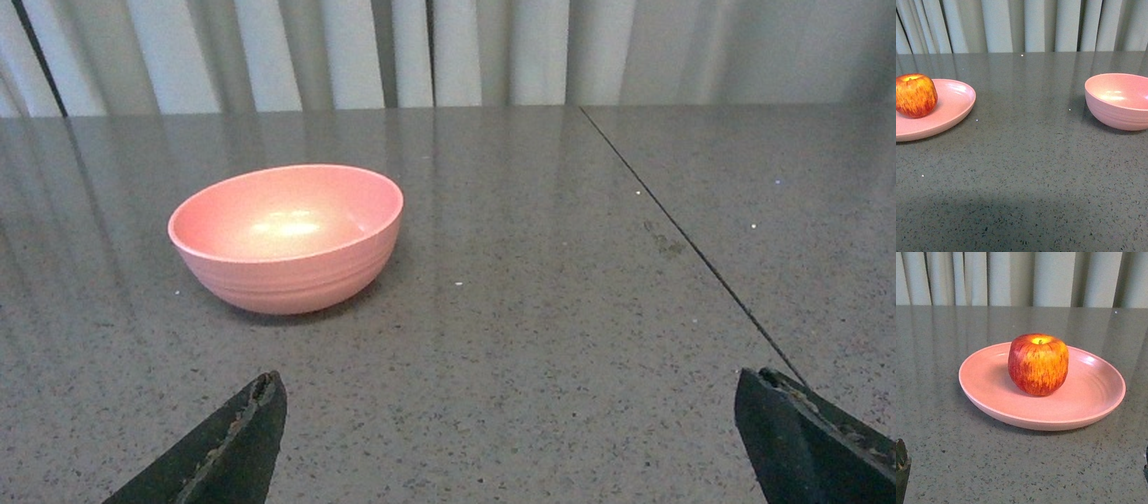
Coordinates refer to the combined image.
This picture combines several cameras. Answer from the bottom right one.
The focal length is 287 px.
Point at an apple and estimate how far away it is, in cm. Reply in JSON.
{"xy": [1038, 364], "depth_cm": 30.8}
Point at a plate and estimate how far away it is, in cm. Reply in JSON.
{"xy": [1093, 396], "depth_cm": 33.8}
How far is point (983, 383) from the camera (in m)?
0.361
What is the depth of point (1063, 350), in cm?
31.7
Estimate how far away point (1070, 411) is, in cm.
31.9
